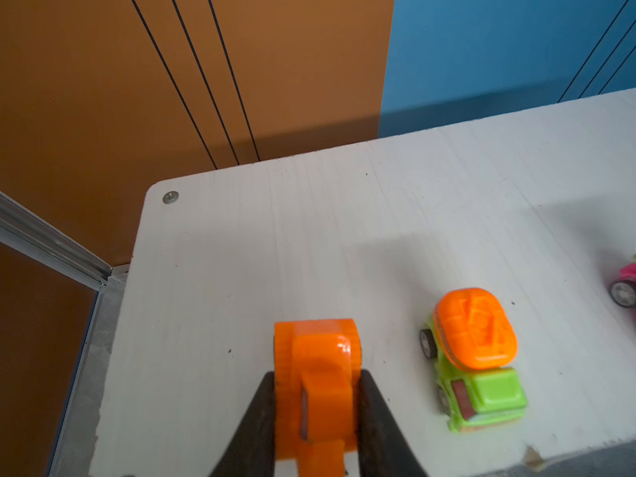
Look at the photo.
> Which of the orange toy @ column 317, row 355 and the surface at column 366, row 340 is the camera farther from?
Farther: the surface at column 366, row 340
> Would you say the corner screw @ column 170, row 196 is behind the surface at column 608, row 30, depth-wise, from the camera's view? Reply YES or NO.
NO
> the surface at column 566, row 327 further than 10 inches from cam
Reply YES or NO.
NO
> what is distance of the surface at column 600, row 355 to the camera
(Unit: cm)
12.9 centimetres or so.
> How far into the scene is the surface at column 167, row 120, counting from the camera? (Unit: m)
I'd estimate 0.365 metres.
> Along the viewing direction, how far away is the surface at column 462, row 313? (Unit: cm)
It's 10.9 centimetres away.
